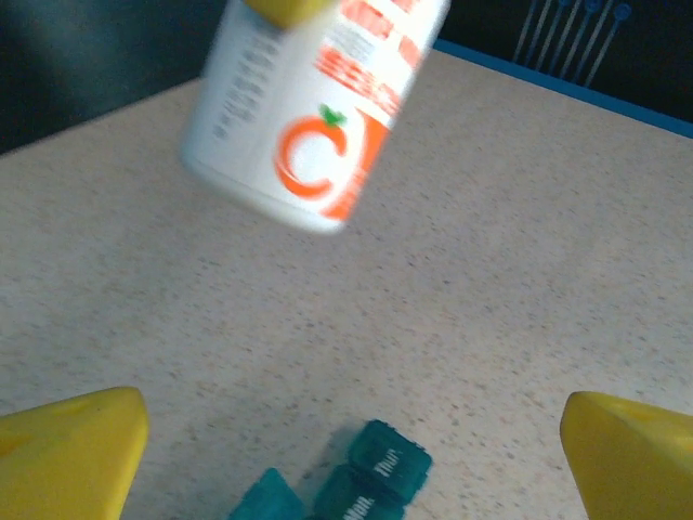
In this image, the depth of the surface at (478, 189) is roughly 41.1 centimetres.
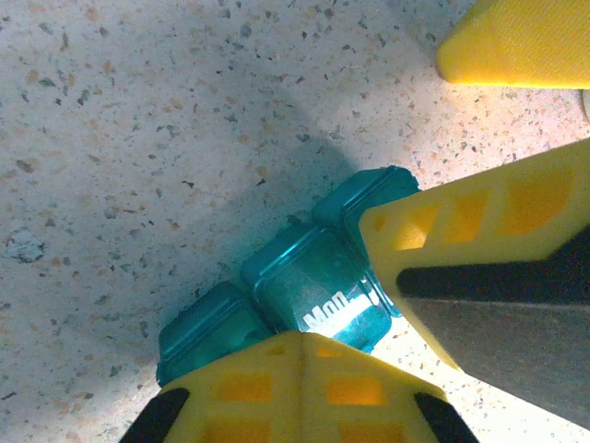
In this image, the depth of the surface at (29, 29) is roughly 8.6 centimetres.
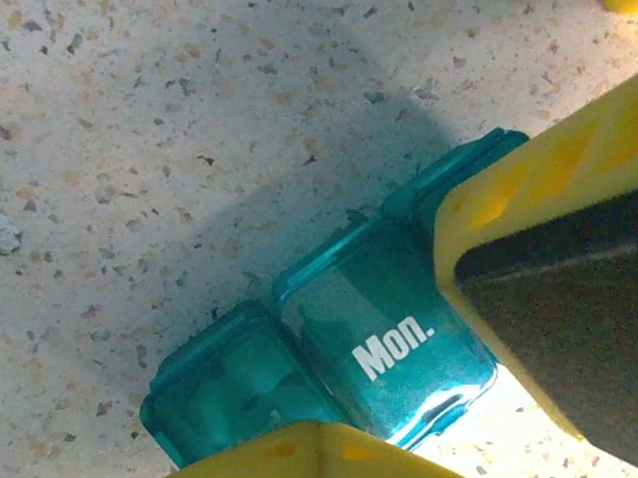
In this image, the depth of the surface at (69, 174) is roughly 10.4 centimetres.
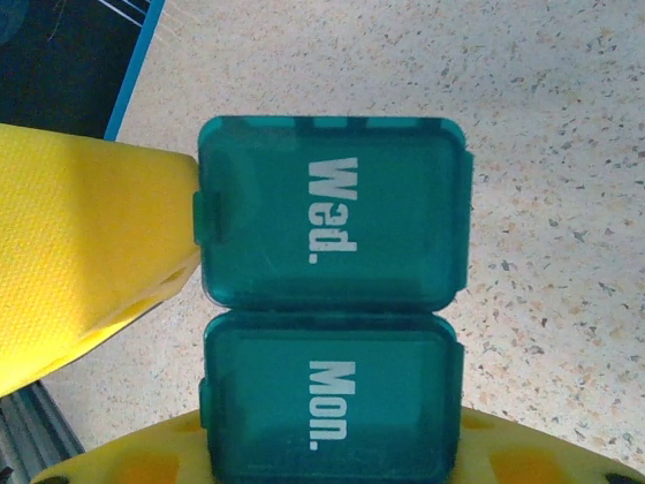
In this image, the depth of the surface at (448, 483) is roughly 7.3 centimetres.
